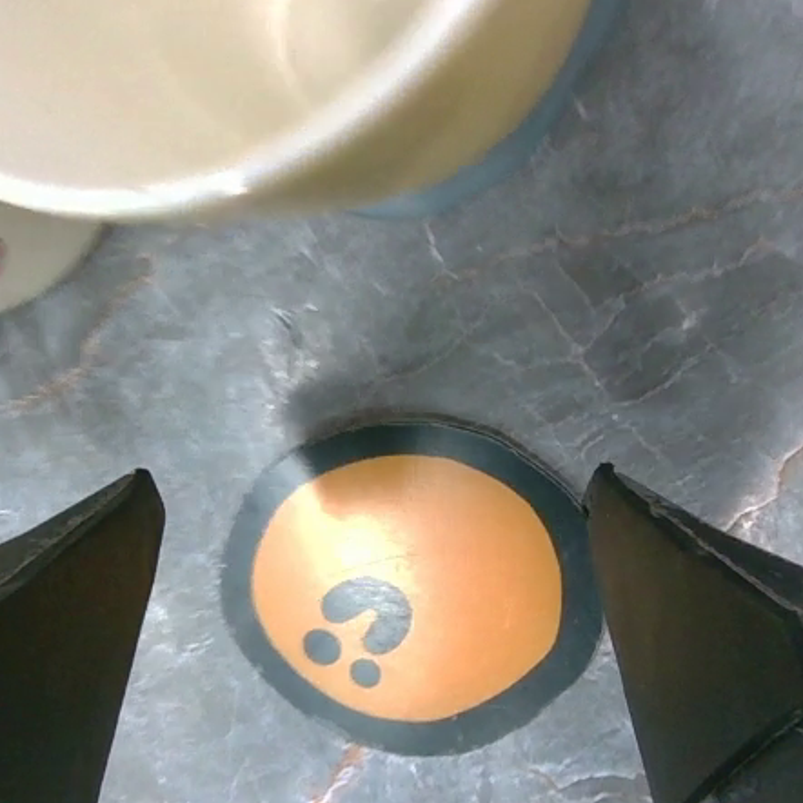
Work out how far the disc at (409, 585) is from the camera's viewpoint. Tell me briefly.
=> About 7.2 inches.
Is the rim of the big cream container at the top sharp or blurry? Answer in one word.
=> Blurry
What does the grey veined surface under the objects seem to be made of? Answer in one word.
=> Stone
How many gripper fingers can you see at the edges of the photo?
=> There are two gripper fingers.
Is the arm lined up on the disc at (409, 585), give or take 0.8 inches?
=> No.
